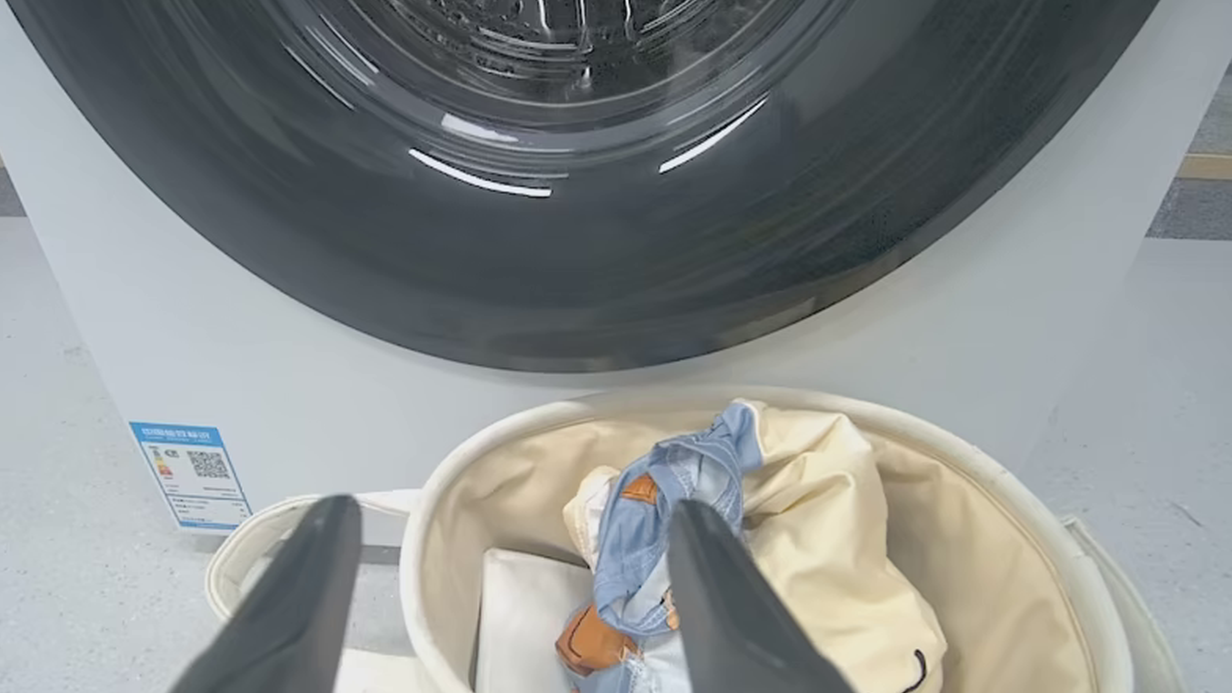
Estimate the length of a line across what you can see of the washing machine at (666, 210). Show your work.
Actual span ~ 60.1 cm
Edge pixels: (27, 210), (1155, 210)
Span in pixels = 1155 - 27 = 1128 px
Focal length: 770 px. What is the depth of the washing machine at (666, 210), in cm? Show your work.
Distance from the camera = focal length * actual span / span in pixels = 770 * 60.1 / 1128 = 41.0 cm
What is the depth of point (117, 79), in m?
0.343
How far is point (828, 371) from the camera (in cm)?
45.4
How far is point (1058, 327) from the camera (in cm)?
41.8
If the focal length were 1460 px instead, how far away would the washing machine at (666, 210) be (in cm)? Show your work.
Distance from the camera = focal length * actual span / span in pixels = 1460 * 60.1 / 1128 = 77.8 cm
